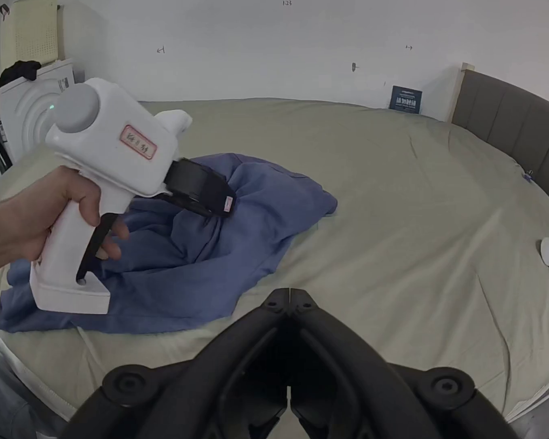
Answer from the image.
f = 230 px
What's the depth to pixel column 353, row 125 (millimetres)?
699 mm, roughly.

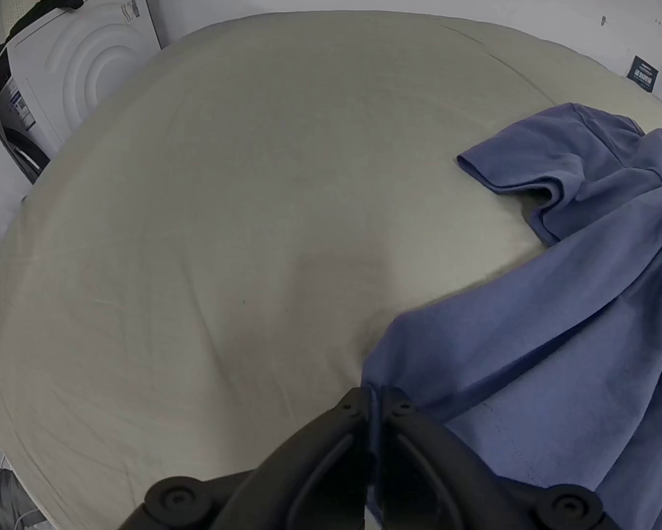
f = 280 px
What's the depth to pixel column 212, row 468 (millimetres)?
97 mm, roughly.

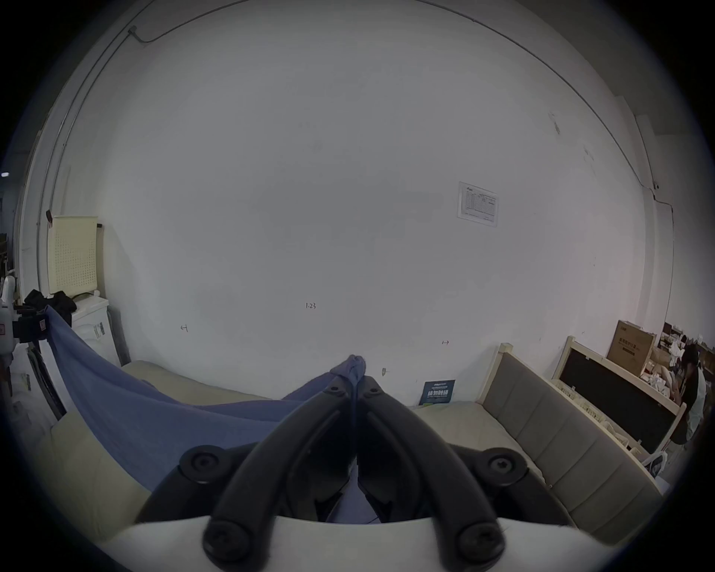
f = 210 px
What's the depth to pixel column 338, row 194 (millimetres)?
752 mm, roughly.

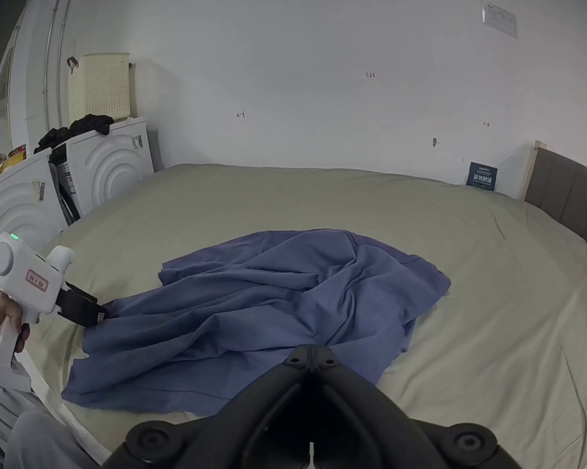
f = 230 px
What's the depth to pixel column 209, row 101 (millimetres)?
1095 mm, roughly.

